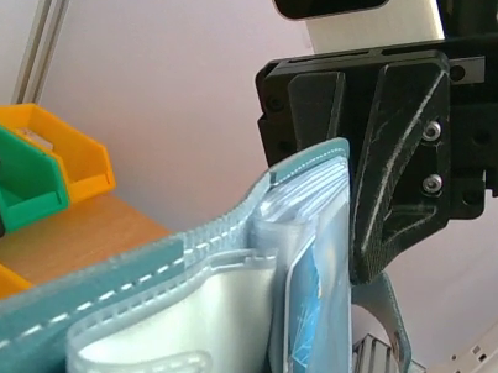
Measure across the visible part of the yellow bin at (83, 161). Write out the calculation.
Actual size ≈ 18.9 cm
Edges: (17, 105), (105, 191)
Size in pixels = √((105 − 17)² + (191 − 105)²) = 123 px
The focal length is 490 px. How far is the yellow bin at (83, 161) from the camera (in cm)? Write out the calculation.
Distance from the camera = focal length × actual size ÷ size in pixels = 490 × 18.9 ÷ 123 = 75.3 cm
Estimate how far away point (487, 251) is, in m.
0.750
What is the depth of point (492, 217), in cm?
73.1
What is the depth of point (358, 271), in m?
0.137
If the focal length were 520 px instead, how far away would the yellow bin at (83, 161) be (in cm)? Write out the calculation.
Distance from the camera = focal length × actual size ÷ size in pixels = 520 × 18.9 ÷ 123 = 79.9 cm
